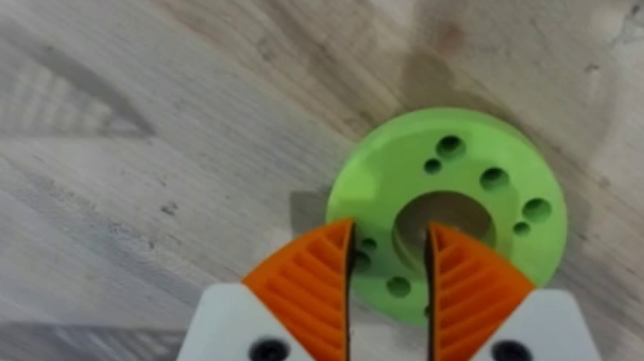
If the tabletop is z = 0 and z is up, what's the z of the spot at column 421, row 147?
0.020 metres.
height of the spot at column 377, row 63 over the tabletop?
0.000 metres.
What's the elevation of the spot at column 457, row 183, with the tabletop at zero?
0.019 metres.
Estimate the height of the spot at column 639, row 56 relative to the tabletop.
0.000 metres.
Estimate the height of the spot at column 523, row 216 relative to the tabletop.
0.019 metres.
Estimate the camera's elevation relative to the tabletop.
0.193 metres.
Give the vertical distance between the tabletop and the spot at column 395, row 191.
0.020 metres.
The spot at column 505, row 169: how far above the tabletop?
0.019 metres.
